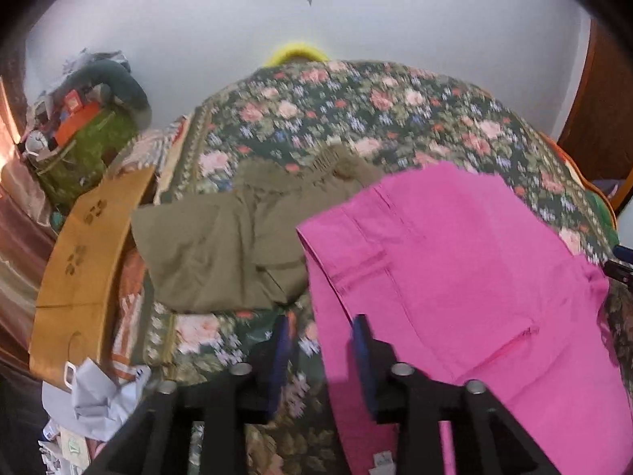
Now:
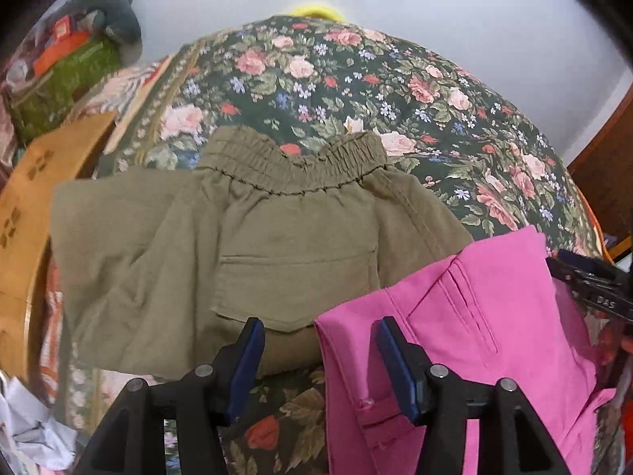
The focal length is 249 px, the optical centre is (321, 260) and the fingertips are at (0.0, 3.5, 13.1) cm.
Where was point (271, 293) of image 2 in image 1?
[288, 245]
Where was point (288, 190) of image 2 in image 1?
[291, 189]
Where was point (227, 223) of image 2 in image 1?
[256, 214]
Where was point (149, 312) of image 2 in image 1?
[212, 269]
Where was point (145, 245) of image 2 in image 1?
[205, 234]
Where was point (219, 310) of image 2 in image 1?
[257, 262]
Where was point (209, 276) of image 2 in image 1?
[249, 246]
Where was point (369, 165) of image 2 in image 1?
[336, 162]
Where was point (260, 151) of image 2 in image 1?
[270, 171]
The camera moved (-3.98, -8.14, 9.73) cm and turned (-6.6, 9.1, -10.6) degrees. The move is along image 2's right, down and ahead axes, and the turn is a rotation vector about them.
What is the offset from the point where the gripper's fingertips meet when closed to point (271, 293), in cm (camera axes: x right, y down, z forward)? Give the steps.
Match in image 1: (288, 245)
Lens distortion: small
Without the rotation = (288, 245) rotated by (6.6, -9.1, 10.6) degrees = (252, 205)
Disparity in y = 205 - 293 = -88 px
Pixels from centre = 205 - 260 = -55 px
Depth = (focal length * move down - pixels from centre * move ahead) / disparity = (249 * (-8.14) - (-55) * 9.73) / (-88) = (-2026.86 - (-535.15)) / (-88) = -1491.71 / (-88) = 17.0 cm
Right of the camera = (x - centre x) * depth / focal length = (271 - 321) * 17.0 / 249 = -3.4 cm
Down from the camera = (y - centre y) * depth / focal length = (293 - 260) * 17.0 / 249 = 2.3 cm
Offset = (right, down, depth) - fingertips = (-3.4, 2.3, 17.0) - (0.0, 3.5, 13.1) = (-3.4, -1.2, 3.9) cm
Would the fingertips close on that exact spot? no
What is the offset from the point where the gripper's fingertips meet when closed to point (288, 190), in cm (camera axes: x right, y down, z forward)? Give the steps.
Match in image 1: (291, 189)
Lens distortion: small
Without the rotation = (291, 189) rotated by (6.6, -9.1, 10.6) degrees = (265, 146)
Disparity in y = 146 - 190 = -44 px
Pixels from centre = 146 - 260 = -114 px
Depth = (focal length * move down - pixels from centre * move ahead) / disparity = (249 * (-8.14) - (-114) * 9.73) / (-44) = (-2026.86 - (-1109.22)) / (-44) = -917.64 / (-44) = 20.9 cm
Right of the camera: about -2.8 cm
Down from the camera: about -6.1 cm
Offset = (right, down, depth) - fingertips = (-2.8, -6.1, 20.9) - (0.0, 3.5, 13.1) = (-2.8, -9.6, 7.8) cm
Would the fingertips close on that exact spot? no
